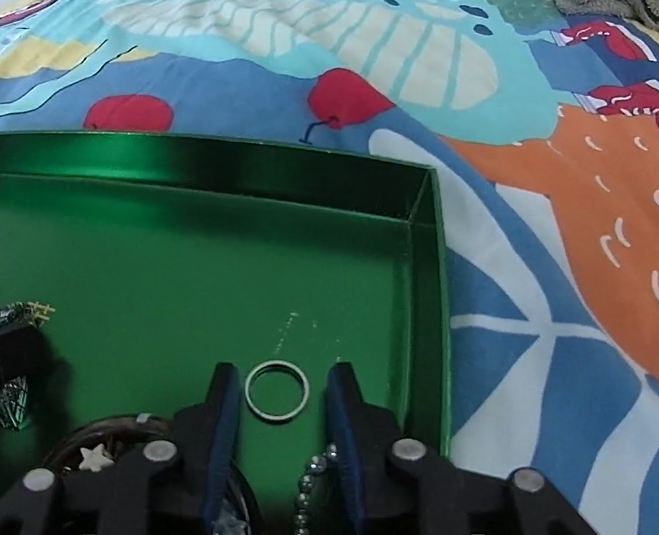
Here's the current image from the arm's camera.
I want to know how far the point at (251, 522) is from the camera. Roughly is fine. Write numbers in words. nine centimetres
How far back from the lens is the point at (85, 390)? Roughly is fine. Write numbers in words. twelve centimetres
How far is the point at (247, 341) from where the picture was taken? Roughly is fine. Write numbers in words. fourteen centimetres
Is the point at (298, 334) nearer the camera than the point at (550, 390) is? no
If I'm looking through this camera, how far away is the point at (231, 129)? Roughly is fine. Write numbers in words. twenty-one centimetres
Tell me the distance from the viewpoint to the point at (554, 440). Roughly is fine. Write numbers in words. eleven centimetres
